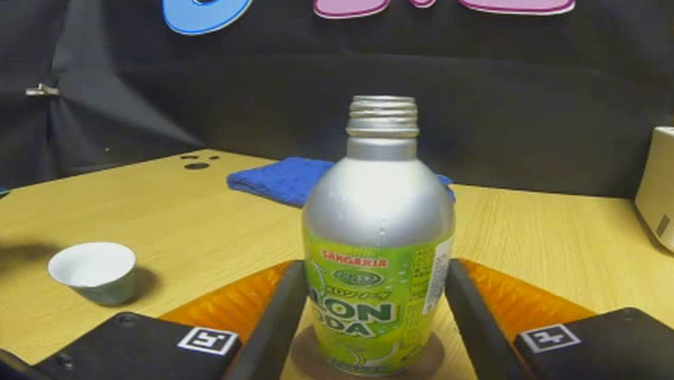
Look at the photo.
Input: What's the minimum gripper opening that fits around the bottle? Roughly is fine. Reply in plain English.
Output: Around 59 millimeters across.
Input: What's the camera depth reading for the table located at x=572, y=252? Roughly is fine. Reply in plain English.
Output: The table sits about 275 millimeters away.
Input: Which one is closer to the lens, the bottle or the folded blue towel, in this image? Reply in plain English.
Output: Closer: the bottle
